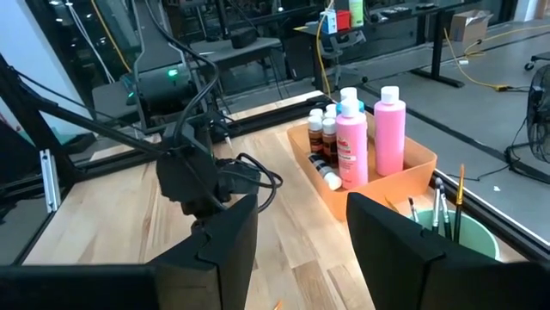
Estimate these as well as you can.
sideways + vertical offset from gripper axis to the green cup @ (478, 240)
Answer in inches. right 7.2 in and down 4.6 in
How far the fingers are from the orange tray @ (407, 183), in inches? 15.0 in
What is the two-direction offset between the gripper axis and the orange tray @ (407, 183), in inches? right 7.5 in and down 5.5 in
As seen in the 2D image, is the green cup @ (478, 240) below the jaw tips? yes
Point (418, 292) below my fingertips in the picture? yes
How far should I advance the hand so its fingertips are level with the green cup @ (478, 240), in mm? 128 mm
